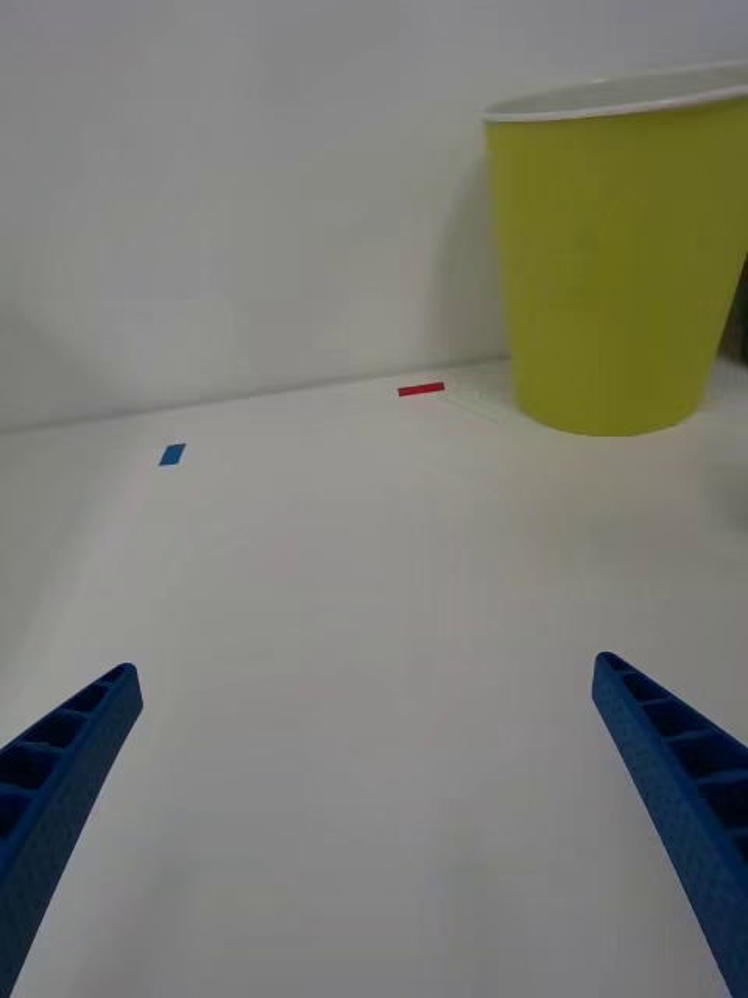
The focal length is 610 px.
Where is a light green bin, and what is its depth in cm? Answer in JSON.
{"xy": [617, 256], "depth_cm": 39.6}
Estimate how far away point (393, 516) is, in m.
0.443
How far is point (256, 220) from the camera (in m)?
0.549
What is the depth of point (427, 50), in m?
0.479
